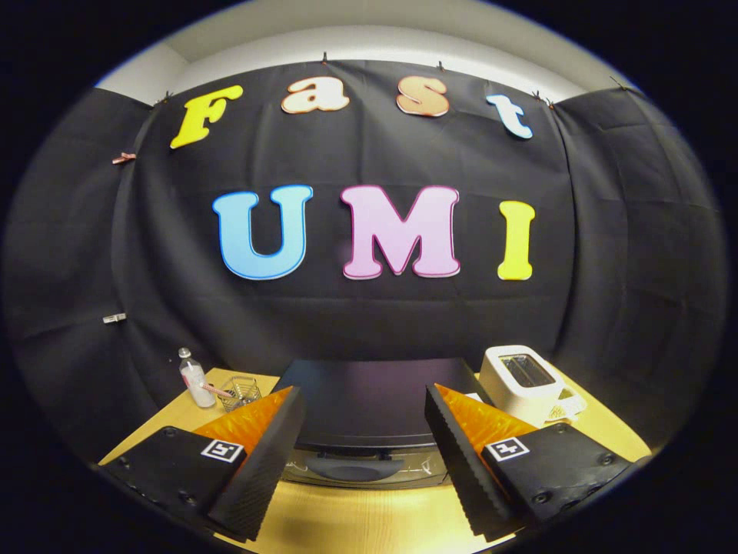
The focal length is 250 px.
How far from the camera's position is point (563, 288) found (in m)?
0.82

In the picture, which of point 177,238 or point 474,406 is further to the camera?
point 177,238

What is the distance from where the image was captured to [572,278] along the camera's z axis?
817 millimetres

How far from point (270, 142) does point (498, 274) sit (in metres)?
0.92

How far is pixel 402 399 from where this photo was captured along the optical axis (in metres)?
0.30

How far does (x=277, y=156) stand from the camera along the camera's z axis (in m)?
0.68

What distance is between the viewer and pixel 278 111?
656mm

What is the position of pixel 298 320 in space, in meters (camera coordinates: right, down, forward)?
(-0.219, 0.154, 0.751)

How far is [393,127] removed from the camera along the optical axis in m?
0.70

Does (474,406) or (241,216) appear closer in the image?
(474,406)

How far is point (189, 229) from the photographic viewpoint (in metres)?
0.68

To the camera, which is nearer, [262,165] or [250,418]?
[250,418]

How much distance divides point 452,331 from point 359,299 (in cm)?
33.2

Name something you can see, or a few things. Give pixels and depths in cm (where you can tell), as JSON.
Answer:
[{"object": "thin stick", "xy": [217, 391]}, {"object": "dark handle", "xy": [357, 465]}, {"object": "black cloth wall", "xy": [357, 308], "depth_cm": 76.2}]

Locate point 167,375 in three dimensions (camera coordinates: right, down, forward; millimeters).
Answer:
(-709, 389, 605)

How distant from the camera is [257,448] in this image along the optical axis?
6.6 centimetres

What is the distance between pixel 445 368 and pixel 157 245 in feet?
3.13

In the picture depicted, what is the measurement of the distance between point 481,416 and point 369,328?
0.69m
